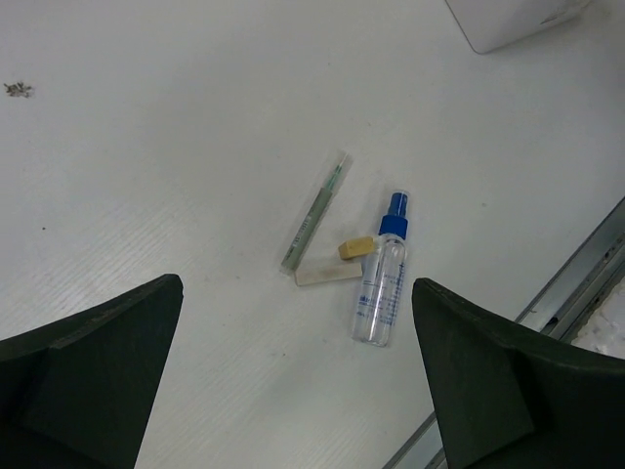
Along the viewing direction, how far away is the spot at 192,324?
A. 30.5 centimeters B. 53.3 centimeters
A.
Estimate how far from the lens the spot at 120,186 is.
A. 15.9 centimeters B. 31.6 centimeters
B.
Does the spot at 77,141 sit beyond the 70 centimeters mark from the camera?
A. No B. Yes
A.
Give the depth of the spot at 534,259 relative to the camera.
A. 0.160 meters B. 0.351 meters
B.
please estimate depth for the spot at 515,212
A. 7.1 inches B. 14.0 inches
B.
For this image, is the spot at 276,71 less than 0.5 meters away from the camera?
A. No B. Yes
B.
